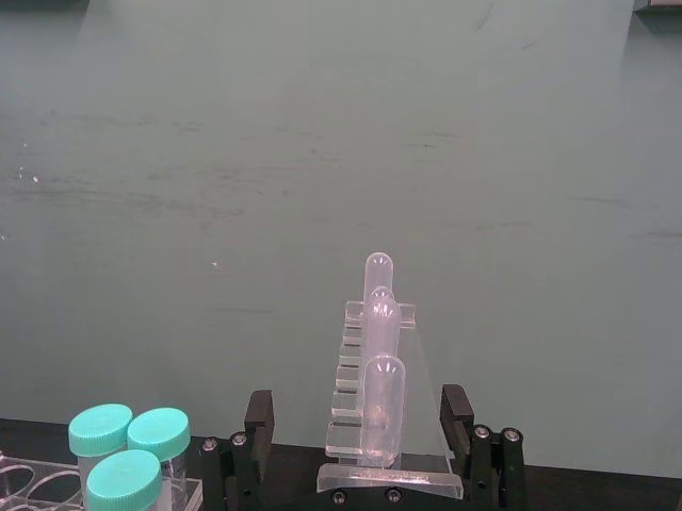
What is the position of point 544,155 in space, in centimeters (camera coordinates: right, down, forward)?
(31.4, -15.5, 64.0)

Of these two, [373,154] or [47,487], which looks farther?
[373,154]

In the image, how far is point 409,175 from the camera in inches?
26.30

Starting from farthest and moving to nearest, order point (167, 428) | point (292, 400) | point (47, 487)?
point (292, 400), point (47, 487), point (167, 428)

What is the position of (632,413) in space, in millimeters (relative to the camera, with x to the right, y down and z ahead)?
(540, 289, 765)

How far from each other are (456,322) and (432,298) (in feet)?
0.210

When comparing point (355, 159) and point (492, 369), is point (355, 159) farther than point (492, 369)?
No

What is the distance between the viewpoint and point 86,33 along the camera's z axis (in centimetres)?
65.8

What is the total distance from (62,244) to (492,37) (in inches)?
31.53

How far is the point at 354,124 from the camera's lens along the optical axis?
25.74 inches

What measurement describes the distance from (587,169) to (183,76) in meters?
0.646

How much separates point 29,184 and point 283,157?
0.462 meters

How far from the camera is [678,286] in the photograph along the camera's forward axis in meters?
0.675

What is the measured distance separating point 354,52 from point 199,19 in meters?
0.241

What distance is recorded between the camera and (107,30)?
653 millimetres

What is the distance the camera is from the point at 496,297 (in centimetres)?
71.9

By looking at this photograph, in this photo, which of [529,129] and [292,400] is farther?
[292,400]

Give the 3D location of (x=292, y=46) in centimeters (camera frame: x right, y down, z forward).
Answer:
(-7.1, -31.9, 63.1)

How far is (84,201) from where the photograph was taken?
28.90 inches

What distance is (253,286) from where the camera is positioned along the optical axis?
75.6 centimetres

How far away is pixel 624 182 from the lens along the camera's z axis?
639 millimetres

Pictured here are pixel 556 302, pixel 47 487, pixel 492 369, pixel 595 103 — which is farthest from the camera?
pixel 492 369

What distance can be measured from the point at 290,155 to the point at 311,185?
59 millimetres
